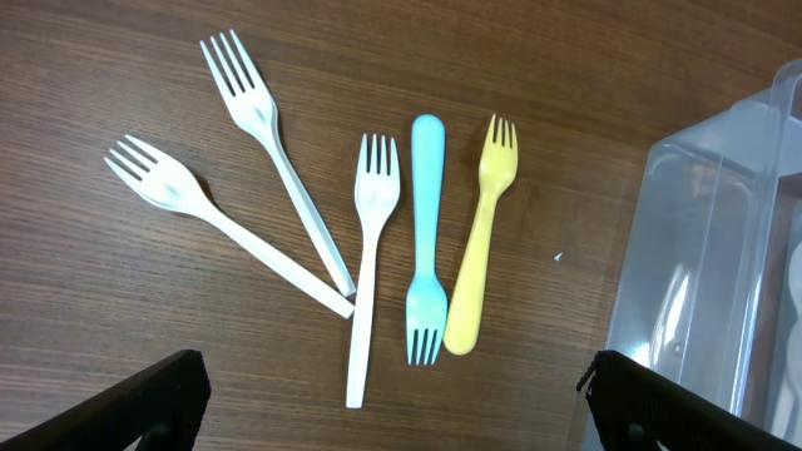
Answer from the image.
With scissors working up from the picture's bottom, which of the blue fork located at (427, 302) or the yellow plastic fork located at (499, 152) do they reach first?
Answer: the blue fork
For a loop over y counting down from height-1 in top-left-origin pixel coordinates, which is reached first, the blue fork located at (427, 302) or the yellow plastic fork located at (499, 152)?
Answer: the blue fork
